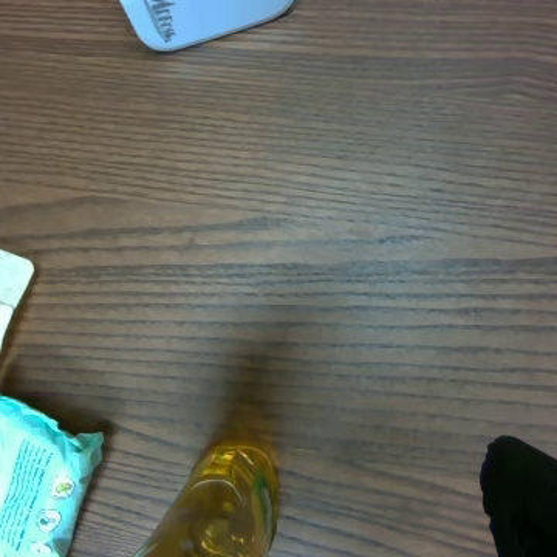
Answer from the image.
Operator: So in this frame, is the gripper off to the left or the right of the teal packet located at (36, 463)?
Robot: Right
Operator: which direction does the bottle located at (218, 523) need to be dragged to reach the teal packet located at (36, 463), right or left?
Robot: Left
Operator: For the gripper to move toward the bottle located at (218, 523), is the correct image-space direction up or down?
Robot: Down
